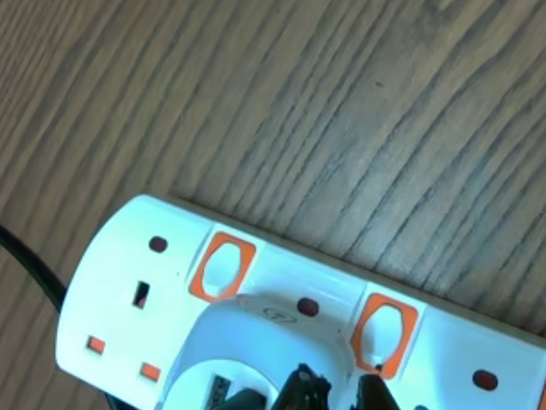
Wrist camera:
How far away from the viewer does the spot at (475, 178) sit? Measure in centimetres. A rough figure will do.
About 18 cm.

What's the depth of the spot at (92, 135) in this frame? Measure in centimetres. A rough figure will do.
Looks like 24 cm.

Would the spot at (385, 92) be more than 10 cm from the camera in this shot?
yes

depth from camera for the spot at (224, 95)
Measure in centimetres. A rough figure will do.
About 22 cm from the camera.

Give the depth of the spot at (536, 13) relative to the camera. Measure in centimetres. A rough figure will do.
The spot at (536, 13) sits about 17 cm away.

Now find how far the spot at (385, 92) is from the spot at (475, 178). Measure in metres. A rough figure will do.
About 0.04 m apart.

